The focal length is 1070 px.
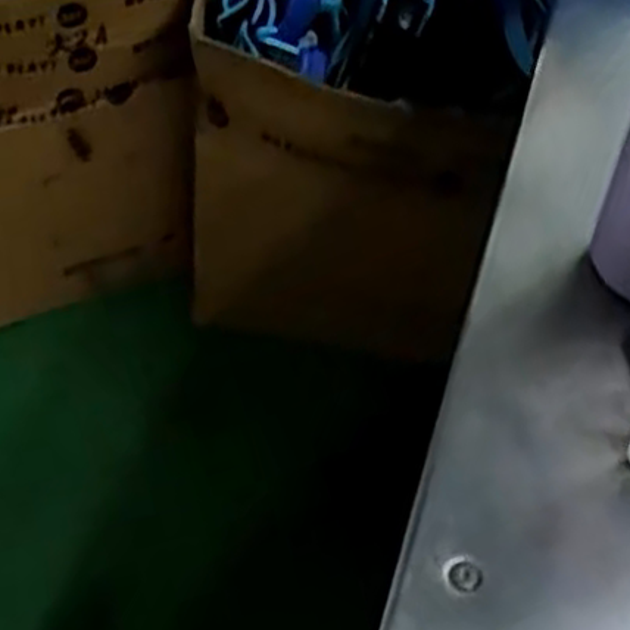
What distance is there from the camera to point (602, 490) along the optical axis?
552 millimetres

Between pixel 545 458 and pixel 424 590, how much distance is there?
3.90 inches

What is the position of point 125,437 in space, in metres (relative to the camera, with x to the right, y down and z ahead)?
(-0.263, 0.167, 1.530)

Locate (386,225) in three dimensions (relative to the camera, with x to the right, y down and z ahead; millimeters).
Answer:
(87, -110, 1305)

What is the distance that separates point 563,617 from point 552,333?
17.9 centimetres

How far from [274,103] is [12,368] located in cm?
58.6

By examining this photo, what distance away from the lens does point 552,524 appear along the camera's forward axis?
53.6 cm

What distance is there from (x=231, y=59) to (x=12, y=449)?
2.100 feet

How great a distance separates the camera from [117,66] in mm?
1311

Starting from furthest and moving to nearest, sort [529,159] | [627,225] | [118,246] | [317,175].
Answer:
[118,246] → [317,175] → [529,159] → [627,225]

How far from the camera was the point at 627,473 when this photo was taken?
56.1 centimetres

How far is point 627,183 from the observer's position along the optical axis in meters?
0.602

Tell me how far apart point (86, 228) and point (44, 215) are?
6.0cm

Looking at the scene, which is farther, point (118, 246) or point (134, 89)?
point (118, 246)

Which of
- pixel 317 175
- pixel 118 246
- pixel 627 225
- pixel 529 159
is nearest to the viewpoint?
pixel 627 225

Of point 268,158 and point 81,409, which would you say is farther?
point 81,409

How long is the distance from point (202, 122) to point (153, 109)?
8.3 centimetres

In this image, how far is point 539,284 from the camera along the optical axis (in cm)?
65.4

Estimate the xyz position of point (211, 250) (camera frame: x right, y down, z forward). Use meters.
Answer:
(-0.144, -0.091, 1.482)

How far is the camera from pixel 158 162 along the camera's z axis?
1.461 meters

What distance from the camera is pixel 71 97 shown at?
1325 mm

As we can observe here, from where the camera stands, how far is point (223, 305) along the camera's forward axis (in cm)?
151.8

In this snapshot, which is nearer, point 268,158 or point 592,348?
point 592,348
